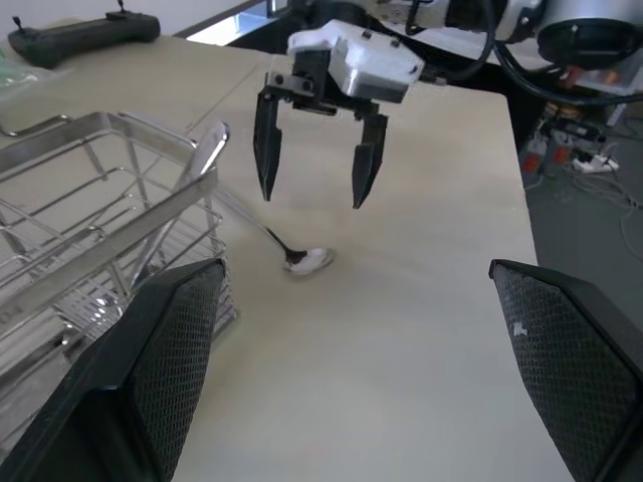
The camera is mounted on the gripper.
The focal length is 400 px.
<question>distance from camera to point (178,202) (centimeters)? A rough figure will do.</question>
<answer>About 18 cm</answer>
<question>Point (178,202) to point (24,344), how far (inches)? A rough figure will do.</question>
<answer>About 6 in</answer>
